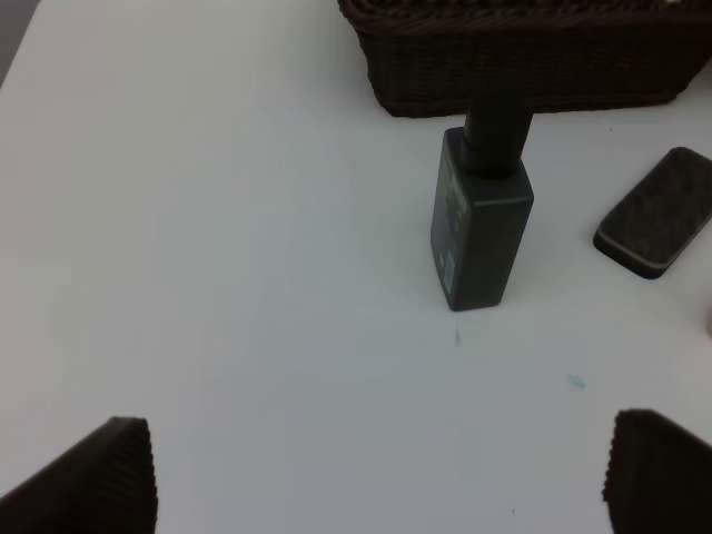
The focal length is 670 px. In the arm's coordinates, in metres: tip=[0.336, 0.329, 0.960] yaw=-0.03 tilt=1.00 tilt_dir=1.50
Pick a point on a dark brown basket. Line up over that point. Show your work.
Dark brown basket: at (576, 55)
Where the gripper would land: below the image
Error right in the image ≈ 0.158 m
Error up in the image ≈ 0.340 m
Image right, in the arm's axes = (cos(yaw), sin(yaw)) = (cos(-0.03), sin(-0.03)) = (1.000, -0.030)
Image up, in the arm's axes = (-sin(yaw), cos(yaw)) = (0.030, 1.000)
Move = error right · image right + error up · image up = 0.158 · (1.000, -0.030) + 0.340 · (0.030, 1.000) = (0.168, 0.335) m
Target = tip + move = (0.336, 0.329) + (0.168, 0.335) = (0.504, 0.664) m
Length of the move = √(0.168² + 0.335²) = 0.375 m
Lined up already (within 0.02 m)? 0.375 ≥ 0.02, so no
